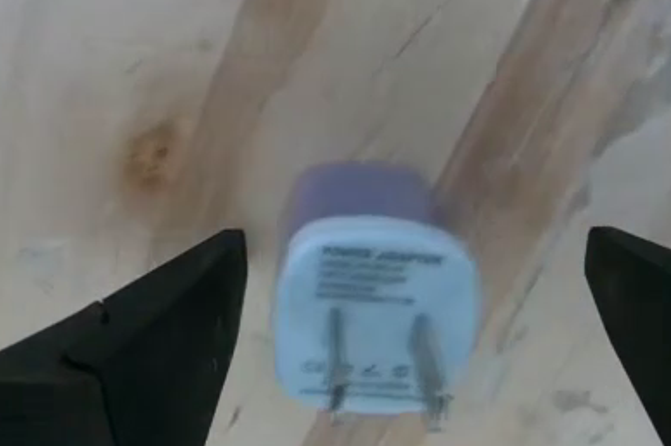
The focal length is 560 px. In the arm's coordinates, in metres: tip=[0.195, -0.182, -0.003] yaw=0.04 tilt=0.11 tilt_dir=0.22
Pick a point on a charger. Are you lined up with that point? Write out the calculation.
Charger: at (379, 287)
Going straight down, the gripper lands at: (414, 247)
Offset right in the picture ≈ -0.011 m
Offset up in the picture ≈ 0.011 m (measured in the arm's xy plane; from this camera angle, the point appears below the landing spot)
Picture right, in the arm's axes = (cos(yaw), sin(yaw)) = (cos(0.04), sin(0.04)) = (0.999, 0.040)
Picture up, in the arm's axes = (-sin(yaw), cos(yaw)) = (-0.040, 0.999)
Move = offset right × picture right + offset up × picture up = -0.011 × (0.999, 0.040) + 0.011 × (-0.040, 0.999) = (-0.011, 0.011) m
Goal = tip + move = (0.195, -0.182) + (-0.011, 0.011) = (0.184, -0.171) m
Distance to move = √((-0.011)² + 0.011²) = 0.016 m
Lined up (within 0.02 m)? 0.016 < 0.02, so yes
